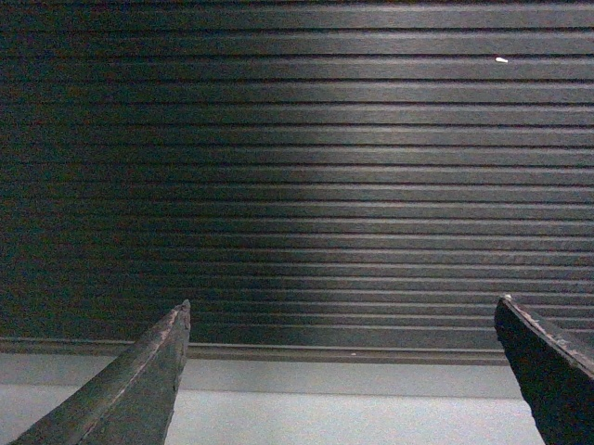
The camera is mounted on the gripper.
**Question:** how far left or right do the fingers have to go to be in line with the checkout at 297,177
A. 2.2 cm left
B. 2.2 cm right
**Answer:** A

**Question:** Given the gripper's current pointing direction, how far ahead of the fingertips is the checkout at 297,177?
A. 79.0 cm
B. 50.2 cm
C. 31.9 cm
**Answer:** C

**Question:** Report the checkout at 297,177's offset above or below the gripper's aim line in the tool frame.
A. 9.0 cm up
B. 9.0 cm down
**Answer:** B

